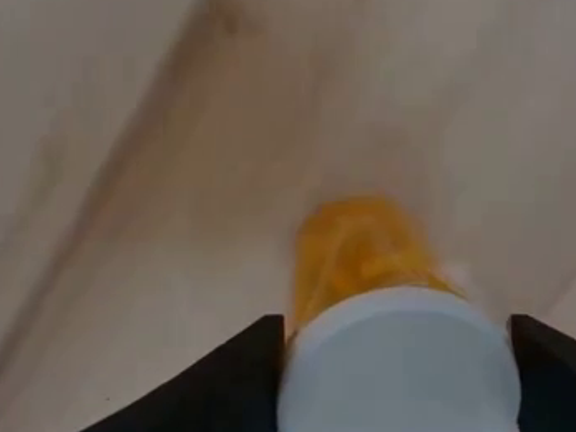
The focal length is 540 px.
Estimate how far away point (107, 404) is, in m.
0.16
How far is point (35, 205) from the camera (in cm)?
14.2
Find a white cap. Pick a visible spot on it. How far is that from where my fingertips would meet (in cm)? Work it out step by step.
Where the fingertips would meet: pixel (401, 346), depth ~ 11.0 cm
White cap: pixel (399, 397), depth ~ 9.5 cm
Forward = object depth - fingertip depth = 9.5 - 11.0 = -1.5 cm
Right of the fingertips ~ -0.2 cm
Down from the fingertips ~ 0.7 cm
Total distance = sqrt(forward**2 + right**2 + down**2) = sqrt((-1.5)**2 + (-0.2)**2 + 0.7**2) = 1.7 cm
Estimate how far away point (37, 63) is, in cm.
13.1
